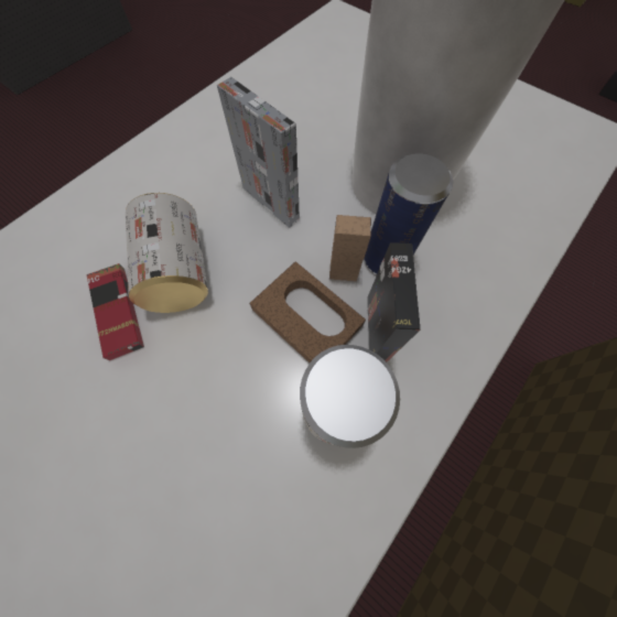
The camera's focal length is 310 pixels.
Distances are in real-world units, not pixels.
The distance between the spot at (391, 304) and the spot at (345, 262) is 0.100 metres.
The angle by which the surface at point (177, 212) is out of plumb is 46°.
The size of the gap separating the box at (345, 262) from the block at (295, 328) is 0.017 metres.
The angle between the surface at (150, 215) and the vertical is 88°.
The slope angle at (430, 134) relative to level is 88°.
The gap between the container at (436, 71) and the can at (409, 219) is 0.028 metres.
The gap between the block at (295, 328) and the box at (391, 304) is 0.005 metres.
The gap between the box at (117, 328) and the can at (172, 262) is 0.019 metres.
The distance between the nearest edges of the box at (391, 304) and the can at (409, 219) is 0.025 metres.
